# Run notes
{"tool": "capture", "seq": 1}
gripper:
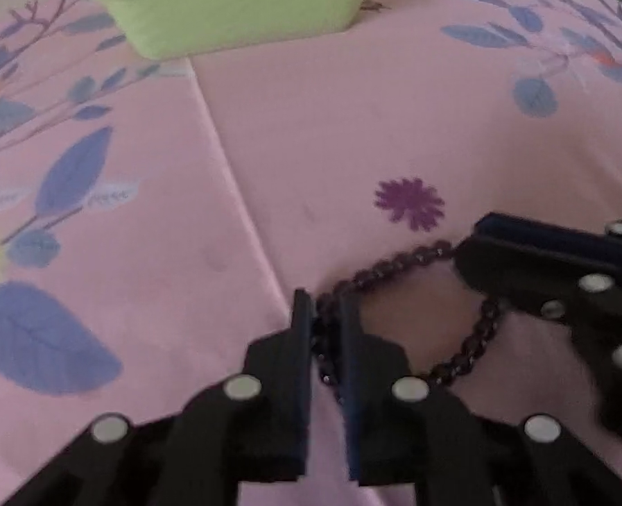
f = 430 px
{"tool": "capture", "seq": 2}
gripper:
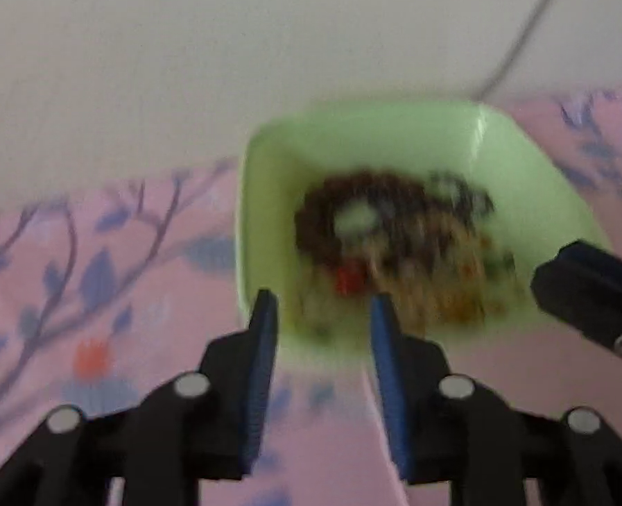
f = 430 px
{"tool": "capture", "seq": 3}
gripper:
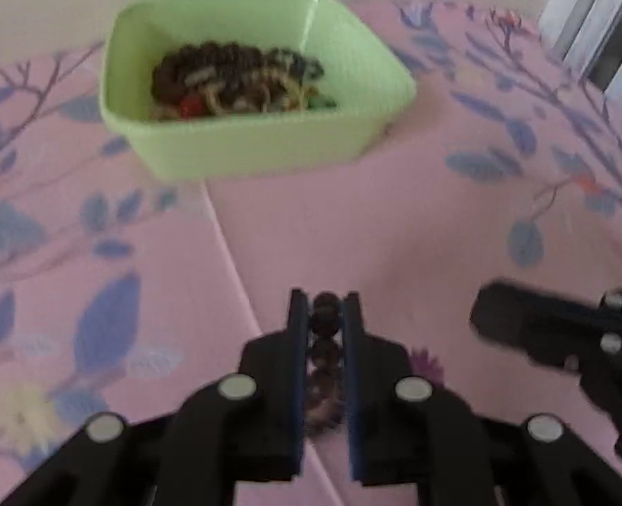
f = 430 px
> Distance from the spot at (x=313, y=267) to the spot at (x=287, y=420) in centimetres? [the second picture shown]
8.4
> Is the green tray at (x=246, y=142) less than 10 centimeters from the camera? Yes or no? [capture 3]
no
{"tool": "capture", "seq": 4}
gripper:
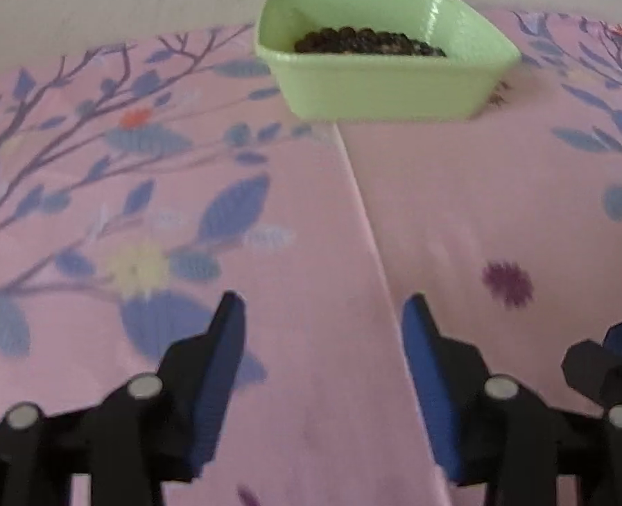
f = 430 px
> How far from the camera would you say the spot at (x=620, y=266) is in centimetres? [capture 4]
18.8
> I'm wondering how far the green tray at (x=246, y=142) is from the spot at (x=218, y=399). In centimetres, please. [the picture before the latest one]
14.9
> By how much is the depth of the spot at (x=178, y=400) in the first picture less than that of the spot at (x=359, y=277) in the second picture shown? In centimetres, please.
9.9
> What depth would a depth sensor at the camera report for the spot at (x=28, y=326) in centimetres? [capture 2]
21.6
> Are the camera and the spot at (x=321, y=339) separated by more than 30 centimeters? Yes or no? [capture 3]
no
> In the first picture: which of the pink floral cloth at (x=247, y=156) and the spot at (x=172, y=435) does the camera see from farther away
pink floral cloth at (x=247, y=156)
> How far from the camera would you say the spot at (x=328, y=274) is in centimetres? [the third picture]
20.9
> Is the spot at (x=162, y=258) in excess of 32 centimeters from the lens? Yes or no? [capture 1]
no
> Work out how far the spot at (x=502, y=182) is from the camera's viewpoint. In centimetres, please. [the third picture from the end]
25.3
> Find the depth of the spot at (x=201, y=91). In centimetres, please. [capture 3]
25.5
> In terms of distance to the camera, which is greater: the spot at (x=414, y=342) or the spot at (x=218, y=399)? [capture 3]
spot at (x=414, y=342)
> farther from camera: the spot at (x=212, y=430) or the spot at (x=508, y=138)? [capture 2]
spot at (x=508, y=138)
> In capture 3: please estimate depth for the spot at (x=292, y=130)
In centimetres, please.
20.5
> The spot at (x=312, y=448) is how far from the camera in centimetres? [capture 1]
11.0
